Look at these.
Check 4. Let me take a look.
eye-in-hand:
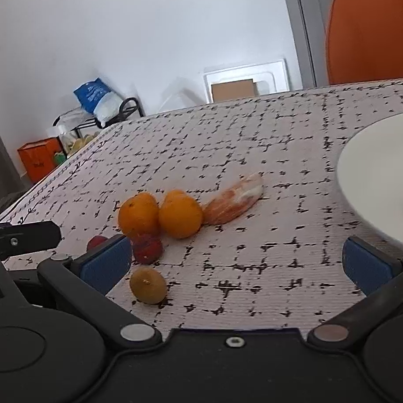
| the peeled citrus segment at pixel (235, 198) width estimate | 26 mm. |
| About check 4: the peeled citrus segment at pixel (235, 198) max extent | 62 mm. |
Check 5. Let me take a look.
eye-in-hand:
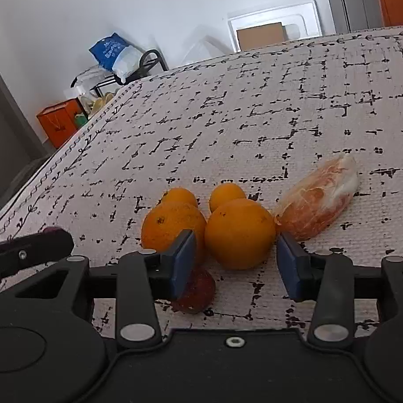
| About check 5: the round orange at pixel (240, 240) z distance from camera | 157 mm. |
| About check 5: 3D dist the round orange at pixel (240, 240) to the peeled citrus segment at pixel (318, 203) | 47 mm. |
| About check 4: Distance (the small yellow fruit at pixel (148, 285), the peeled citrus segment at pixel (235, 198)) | 107 mm. |
